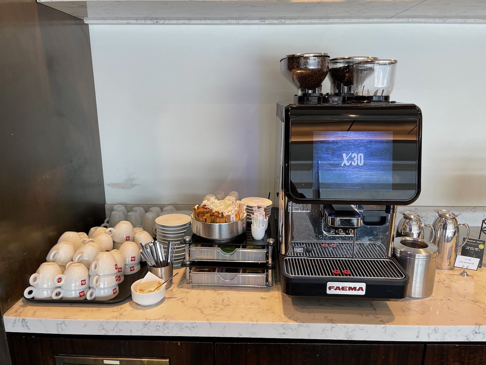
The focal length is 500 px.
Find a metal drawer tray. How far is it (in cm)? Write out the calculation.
Position in the image: (228, 256)
Edge pixels: (189, 253), (268, 255)
Size in the image = sqrt((268 - 189)^2 + (255 - 253)^2) = 79 px
Actual size: about 24.7 cm
Distance from the camera = focal length * actual size / size in the image = 500 * 24.7 / 79 = 156.3 cm
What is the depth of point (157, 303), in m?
1.50
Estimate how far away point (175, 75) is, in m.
1.95
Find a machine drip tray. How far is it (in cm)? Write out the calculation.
Position in the image: (342, 278)
Edge pixels: (280, 274), (408, 281)
Size in the image = sqrt((408 - 280)^2 + (281 - 274)^2) = 128 px
Actual size: about 36.3 cm
Distance from the camera = focal length * actual size / size in the image = 500 * 36.3 / 128 = 141.8 cm
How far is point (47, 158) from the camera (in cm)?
163.5
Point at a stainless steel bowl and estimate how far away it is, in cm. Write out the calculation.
Position in the image: (218, 228)
Edge pixels: (192, 228), (246, 228)
Size in the image = 246 - 192 = 54 px
Actual size: about 16.9 cm
Distance from the camera = focal length * actual size / size in the image = 500 * 16.9 / 54 = 156.5 cm
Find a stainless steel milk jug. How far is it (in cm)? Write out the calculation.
Position in the image: (447, 238)
Edge pixels: (446, 269), (447, 210)
Size in the image = sqrt((447 - 446)^2 + (269 - 210)^2) = 59 px
Actual size: about 20.3 cm
Distance from the camera = focal length * actual size / size in the image = 500 * 20.3 / 59 = 172.0 cm
